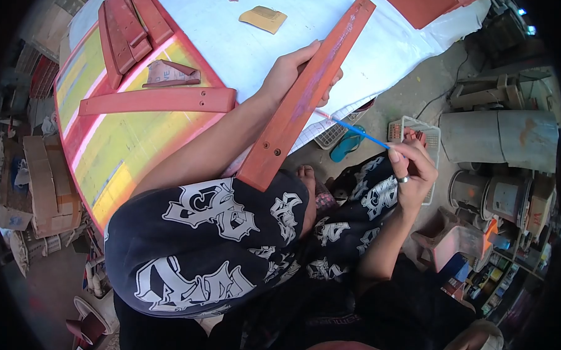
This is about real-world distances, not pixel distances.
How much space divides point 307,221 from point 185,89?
380 millimetres

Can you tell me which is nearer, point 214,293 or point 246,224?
point 214,293

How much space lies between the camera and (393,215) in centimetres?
30.0

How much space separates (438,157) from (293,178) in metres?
1.08

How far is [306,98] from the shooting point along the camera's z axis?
20.2 centimetres

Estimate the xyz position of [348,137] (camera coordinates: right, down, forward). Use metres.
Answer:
(0.365, -0.200, 0.976)

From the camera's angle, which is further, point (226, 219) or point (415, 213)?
point (415, 213)

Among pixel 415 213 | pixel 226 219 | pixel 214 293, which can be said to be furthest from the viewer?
pixel 415 213

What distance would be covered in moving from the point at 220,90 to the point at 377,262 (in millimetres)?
420

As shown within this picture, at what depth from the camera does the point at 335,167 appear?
3.361 feet

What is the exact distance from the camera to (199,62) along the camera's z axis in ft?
0.79

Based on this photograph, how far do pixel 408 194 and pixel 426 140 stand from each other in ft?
3.53

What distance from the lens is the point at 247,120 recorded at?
8.47 inches

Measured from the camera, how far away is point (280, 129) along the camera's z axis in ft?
0.66

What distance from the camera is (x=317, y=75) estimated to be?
0.660 ft

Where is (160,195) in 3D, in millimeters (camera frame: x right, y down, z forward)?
(-107, 19, 146)

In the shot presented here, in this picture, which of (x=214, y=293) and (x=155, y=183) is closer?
(x=214, y=293)

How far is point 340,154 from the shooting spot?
1.01 meters

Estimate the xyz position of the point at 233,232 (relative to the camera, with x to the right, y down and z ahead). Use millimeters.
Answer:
(-47, 58, 181)

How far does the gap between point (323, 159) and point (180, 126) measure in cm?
86.2

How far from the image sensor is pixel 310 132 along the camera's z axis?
0.913ft

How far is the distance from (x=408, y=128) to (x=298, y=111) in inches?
41.10

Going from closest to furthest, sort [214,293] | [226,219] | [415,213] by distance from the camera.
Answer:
[214,293]
[226,219]
[415,213]
